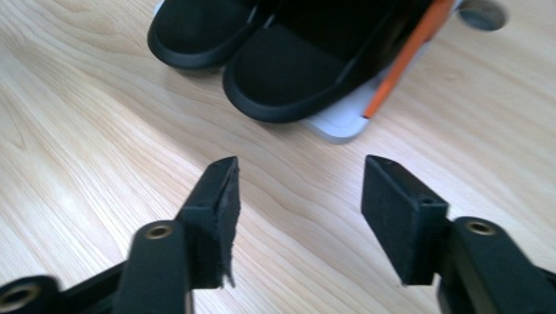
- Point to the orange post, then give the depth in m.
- [406, 58], 0.203 meters
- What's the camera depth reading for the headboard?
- Not in the image.
